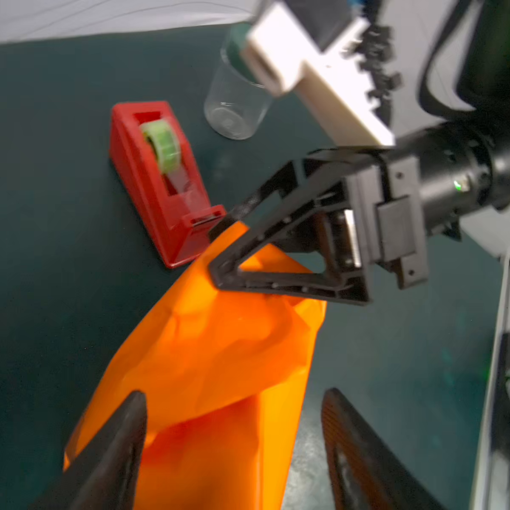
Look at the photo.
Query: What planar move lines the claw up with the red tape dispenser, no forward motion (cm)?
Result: 6.8 left, then 2.2 up
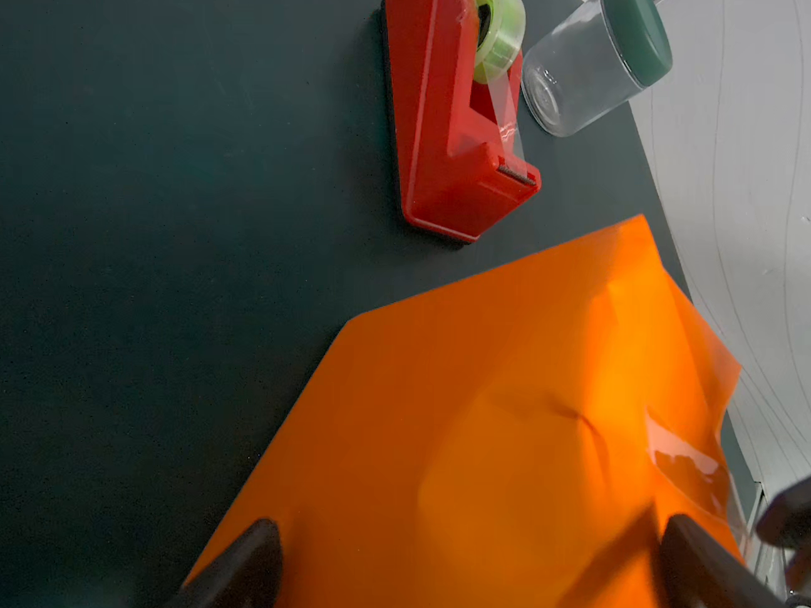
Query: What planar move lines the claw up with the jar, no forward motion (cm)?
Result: 10.8 right, then 10.6 up
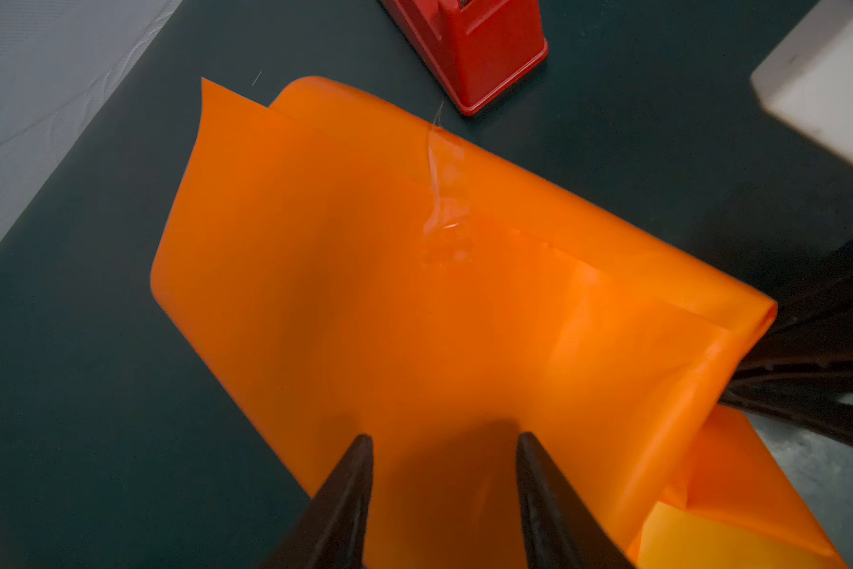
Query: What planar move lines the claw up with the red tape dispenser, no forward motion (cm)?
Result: 2.1 right, then 11.4 up
